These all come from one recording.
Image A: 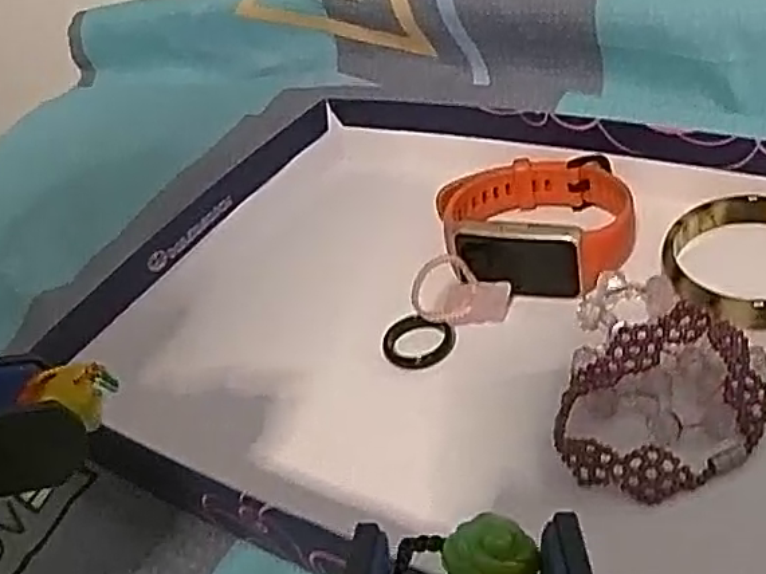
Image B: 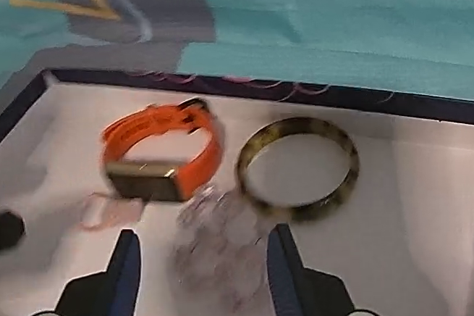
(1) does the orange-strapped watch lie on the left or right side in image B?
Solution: left
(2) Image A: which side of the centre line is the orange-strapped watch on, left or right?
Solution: right
